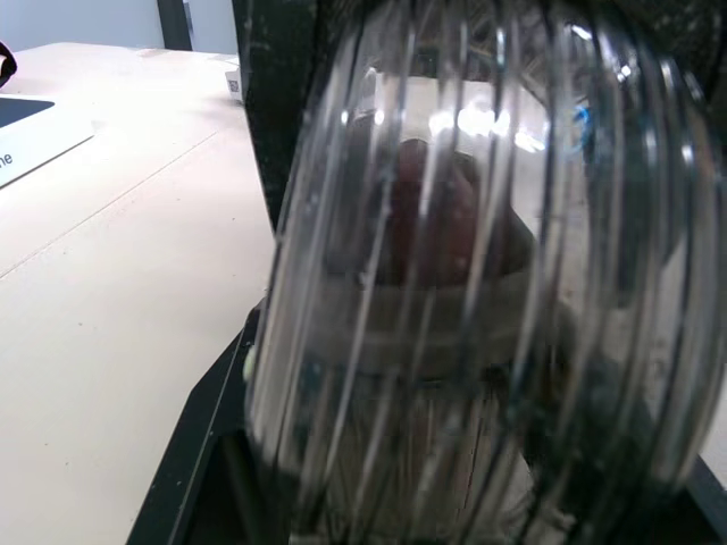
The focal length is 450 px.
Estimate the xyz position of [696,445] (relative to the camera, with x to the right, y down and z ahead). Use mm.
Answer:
(47, 24, 62)

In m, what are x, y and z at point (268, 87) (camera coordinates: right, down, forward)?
(-0.012, -0.024, 0.058)

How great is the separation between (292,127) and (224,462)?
4.6 cm

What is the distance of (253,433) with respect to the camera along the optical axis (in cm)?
6.2

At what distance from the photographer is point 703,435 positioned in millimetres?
63

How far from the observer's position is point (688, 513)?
0.202 ft

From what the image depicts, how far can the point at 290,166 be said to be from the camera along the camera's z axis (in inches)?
2.49

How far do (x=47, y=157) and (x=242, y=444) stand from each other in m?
0.315

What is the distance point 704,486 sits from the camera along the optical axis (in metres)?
0.064

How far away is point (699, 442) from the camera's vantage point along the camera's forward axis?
62mm

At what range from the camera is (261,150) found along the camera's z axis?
64 millimetres

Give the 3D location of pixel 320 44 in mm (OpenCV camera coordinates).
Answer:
(-5, -28, 55)

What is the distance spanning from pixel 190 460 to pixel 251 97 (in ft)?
0.160

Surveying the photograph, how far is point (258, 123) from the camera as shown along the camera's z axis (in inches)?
2.43

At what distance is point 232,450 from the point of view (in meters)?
0.061
